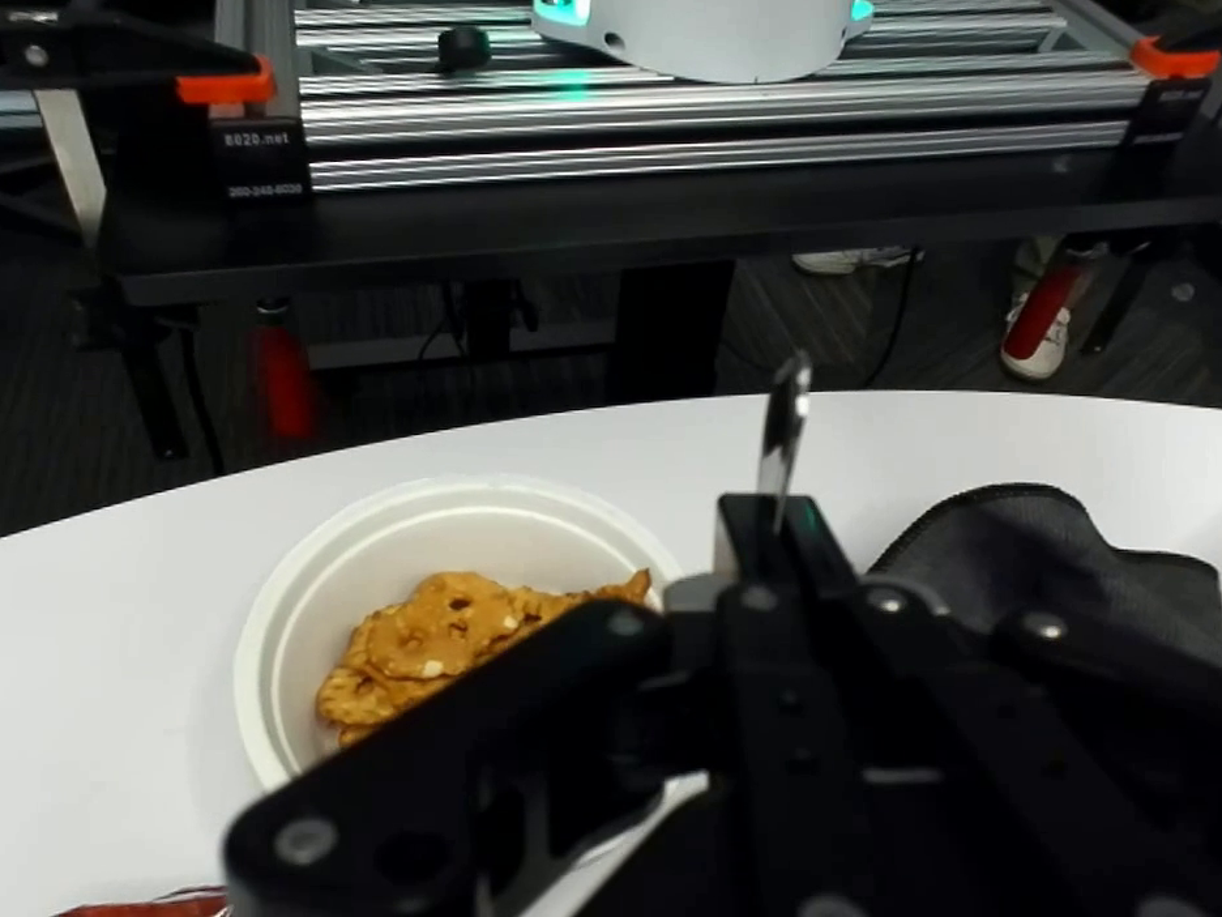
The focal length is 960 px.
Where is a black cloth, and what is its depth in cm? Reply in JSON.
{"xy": [1007, 549], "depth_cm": 37.9}
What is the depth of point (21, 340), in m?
1.592
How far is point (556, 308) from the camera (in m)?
1.749
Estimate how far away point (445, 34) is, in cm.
42.2
